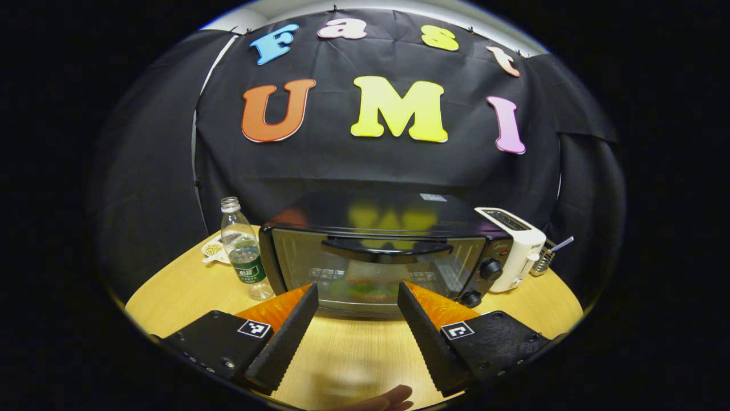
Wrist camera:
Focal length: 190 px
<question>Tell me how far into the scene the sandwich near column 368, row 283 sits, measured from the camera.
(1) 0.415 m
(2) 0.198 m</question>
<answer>(2) 0.198 m</answer>
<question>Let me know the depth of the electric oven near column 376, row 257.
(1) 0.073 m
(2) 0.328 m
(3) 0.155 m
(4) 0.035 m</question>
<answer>(3) 0.155 m</answer>
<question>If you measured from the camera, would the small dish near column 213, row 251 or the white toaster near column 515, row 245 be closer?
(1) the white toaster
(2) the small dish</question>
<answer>(1) the white toaster</answer>
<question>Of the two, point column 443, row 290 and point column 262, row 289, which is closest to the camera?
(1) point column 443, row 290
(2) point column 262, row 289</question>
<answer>(1) point column 443, row 290</answer>
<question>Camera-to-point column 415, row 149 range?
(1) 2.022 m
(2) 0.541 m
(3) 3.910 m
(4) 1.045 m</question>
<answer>(2) 0.541 m</answer>
